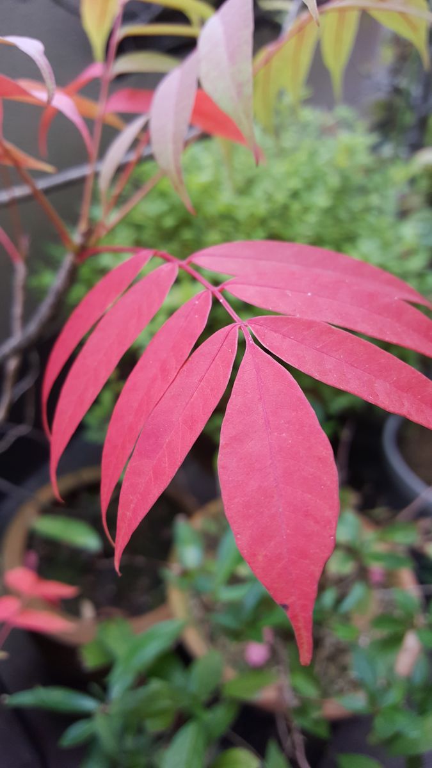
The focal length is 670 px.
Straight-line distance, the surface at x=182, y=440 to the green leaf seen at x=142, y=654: 19.2 cm.
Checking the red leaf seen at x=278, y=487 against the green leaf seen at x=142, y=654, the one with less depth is the red leaf.
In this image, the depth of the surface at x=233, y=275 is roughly 20.2 cm.
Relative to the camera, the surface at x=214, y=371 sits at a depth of 17.4 cm.
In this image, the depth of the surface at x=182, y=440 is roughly 16.6 cm.
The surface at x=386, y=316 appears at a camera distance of 18.9 cm.
